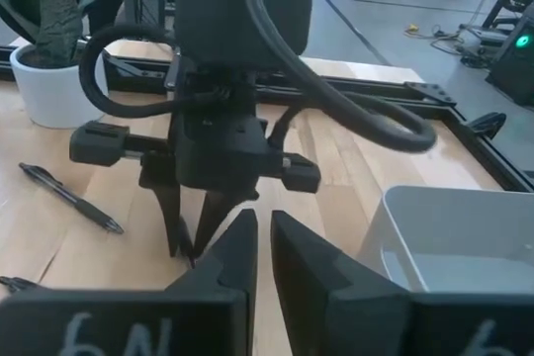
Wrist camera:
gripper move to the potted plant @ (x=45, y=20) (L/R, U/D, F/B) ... left by 188 mm, then up by 91 mm, then forward by 246 mm
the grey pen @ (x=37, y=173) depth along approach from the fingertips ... 205 mm
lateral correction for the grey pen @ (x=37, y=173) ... left
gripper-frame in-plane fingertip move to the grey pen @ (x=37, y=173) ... left by 203 mm, then down by 53 mm
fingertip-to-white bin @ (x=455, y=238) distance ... 269 mm
